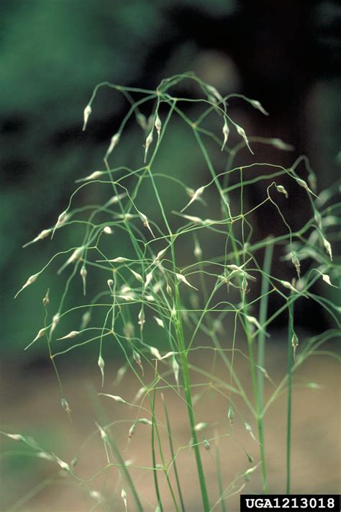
What's the spatial distance between the pale seed pod at pixel (225, 133) and the slender green stem at pixel (261, 358), in millimeters? A rough figure will do. 56
